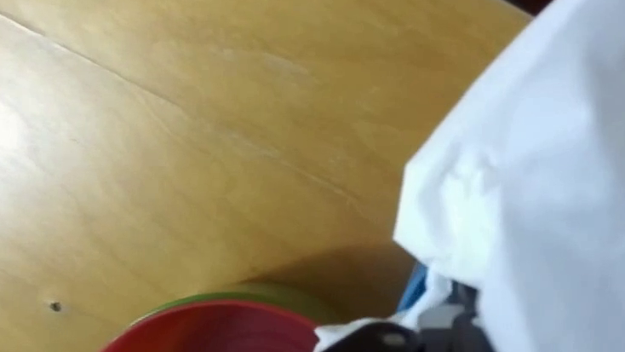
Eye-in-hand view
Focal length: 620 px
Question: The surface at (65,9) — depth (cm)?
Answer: The surface at (65,9) sits about 25.3 cm away.

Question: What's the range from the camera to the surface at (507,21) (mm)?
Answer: I'd estimate 229 mm.

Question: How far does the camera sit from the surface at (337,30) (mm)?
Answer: Looks like 239 mm.

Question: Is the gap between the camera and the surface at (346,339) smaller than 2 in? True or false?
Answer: false

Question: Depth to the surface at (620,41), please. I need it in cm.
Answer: It's 11.0 cm away.

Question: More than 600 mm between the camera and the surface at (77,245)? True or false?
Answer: false

